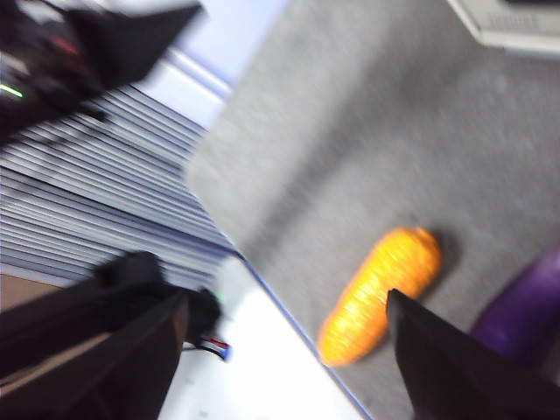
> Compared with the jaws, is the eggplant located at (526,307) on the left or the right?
Right.
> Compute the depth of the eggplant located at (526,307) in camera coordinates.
Around 0.247 m.
